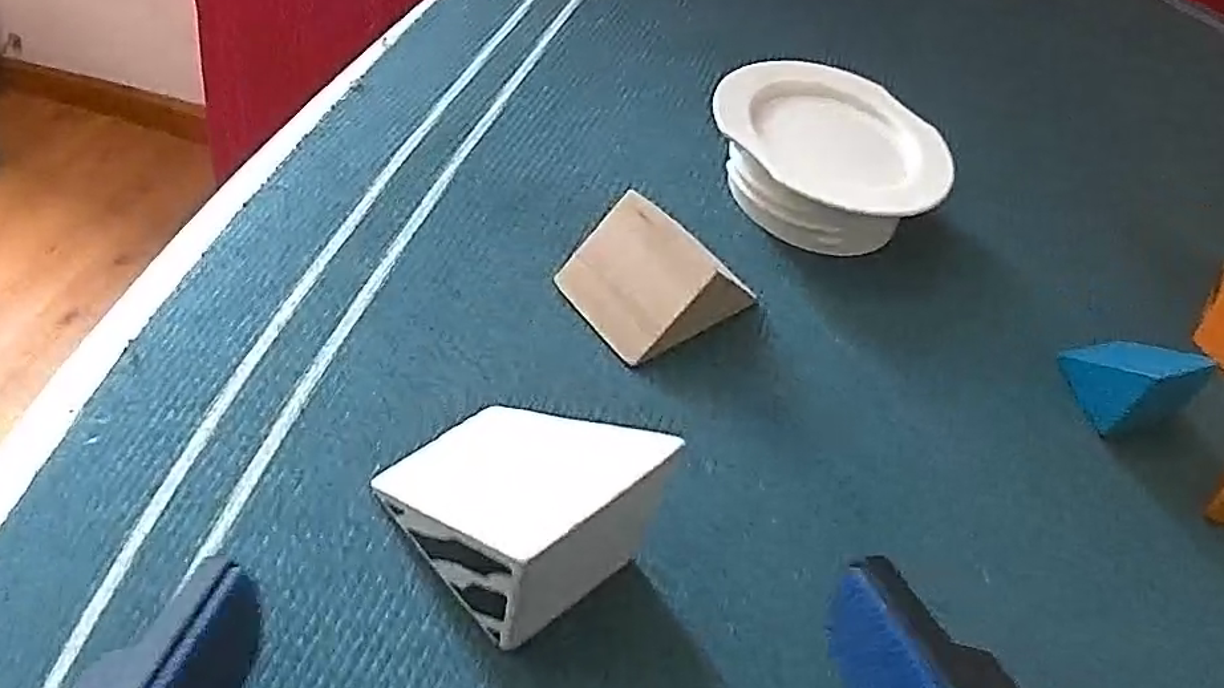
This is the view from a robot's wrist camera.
Sweeping your gaze up the frame from its lower edge, which would you notice first, the white wedge near [533, 516] or the blue wedge near [1133, 383]?
The white wedge.
Filling the blank in 'the blue wedge near [1133, 383] is to the ___ of the wooden wedge near [647, 296]', which word makes it false, right or left?
Left.
If the arm must approach the wooden wedge near [647, 296] from the side without crossing over the blue wedge near [1133, 383] in the image, should it come from the left or right?
Left.
Left or right: which direction should I push the white plate near [834, 164] to close its gap with the photo's centre line?
Left.
